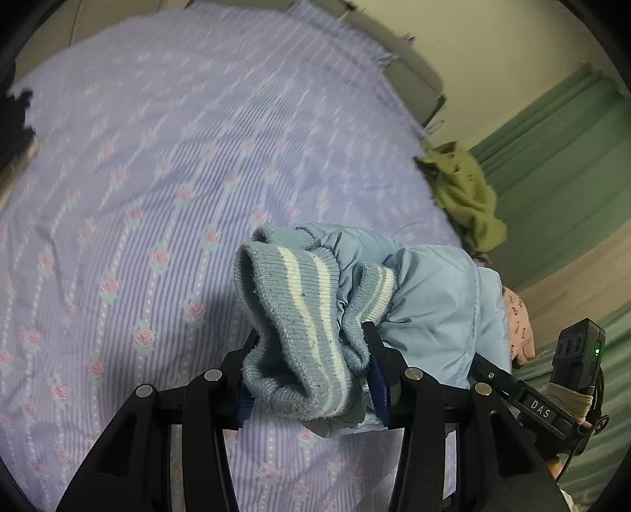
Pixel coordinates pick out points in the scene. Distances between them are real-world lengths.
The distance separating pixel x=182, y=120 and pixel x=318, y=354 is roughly 16 inches.
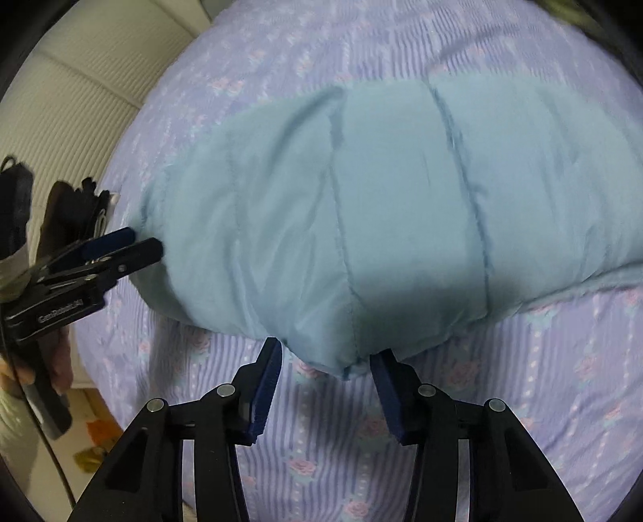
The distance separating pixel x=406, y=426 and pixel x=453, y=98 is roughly 6 inches.
